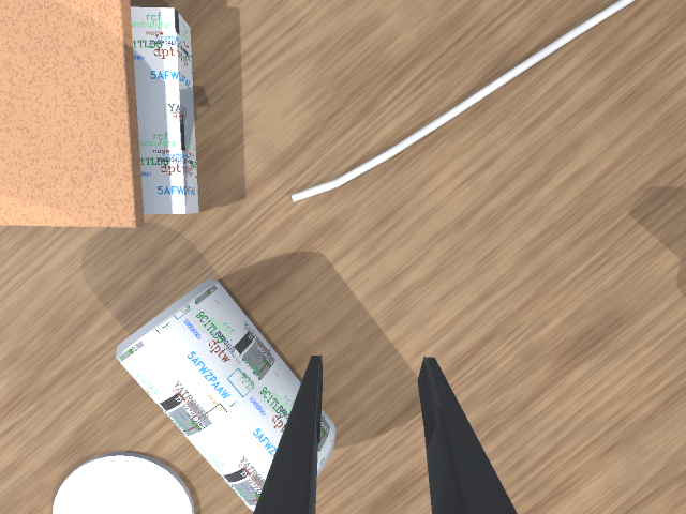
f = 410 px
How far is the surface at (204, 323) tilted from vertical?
46 degrees
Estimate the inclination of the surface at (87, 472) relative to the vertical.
90 degrees
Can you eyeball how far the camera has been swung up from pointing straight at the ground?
8 degrees
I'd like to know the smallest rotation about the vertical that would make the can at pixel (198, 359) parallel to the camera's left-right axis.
53 degrees
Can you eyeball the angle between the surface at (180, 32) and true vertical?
1 degree
